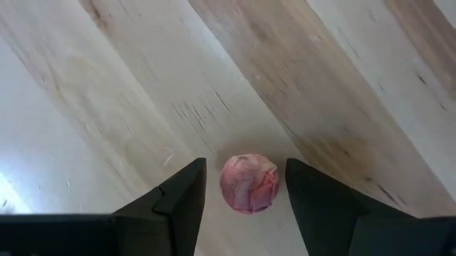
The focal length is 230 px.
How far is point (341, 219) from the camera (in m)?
0.064
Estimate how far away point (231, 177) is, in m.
0.097
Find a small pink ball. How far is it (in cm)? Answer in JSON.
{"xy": [249, 180], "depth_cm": 9.6}
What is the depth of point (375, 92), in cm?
10.5
